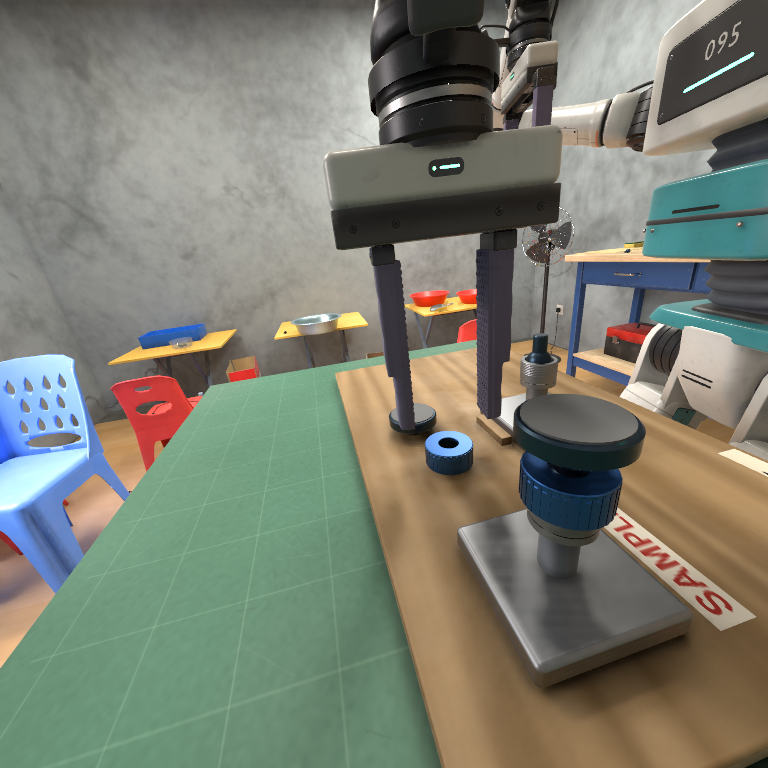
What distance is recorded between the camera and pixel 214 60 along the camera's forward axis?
7.261 feet

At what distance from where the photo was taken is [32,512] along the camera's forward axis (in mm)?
1055

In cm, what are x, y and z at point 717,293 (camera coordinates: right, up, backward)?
(58.6, 15.9, -57.3)

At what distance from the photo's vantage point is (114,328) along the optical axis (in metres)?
2.62

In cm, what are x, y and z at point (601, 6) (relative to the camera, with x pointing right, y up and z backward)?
(144.6, 251.0, -216.8)

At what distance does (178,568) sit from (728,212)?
0.73m

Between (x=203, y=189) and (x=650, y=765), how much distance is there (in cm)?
316.8

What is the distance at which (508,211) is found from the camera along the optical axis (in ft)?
0.60

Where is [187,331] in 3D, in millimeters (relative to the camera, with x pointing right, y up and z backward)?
(-1479, 395, -2454)

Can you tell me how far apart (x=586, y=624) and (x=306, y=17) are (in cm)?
341.8

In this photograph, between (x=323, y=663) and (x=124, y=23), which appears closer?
(x=323, y=663)

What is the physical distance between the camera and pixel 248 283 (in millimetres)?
2730

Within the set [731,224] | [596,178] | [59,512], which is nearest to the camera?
[731,224]

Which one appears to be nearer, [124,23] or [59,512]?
[59,512]

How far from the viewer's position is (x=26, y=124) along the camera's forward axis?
211.8 cm

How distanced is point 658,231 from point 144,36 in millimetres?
3215

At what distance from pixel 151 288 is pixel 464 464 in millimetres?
3124

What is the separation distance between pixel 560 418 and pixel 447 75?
165mm

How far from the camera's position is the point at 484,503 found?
224mm

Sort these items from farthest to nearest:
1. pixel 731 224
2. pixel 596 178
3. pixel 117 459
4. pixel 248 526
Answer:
pixel 596 178, pixel 117 459, pixel 731 224, pixel 248 526

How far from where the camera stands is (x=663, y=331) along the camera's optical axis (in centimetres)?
71.9

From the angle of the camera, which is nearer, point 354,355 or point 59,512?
point 59,512

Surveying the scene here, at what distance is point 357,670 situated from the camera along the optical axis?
0.500 ft
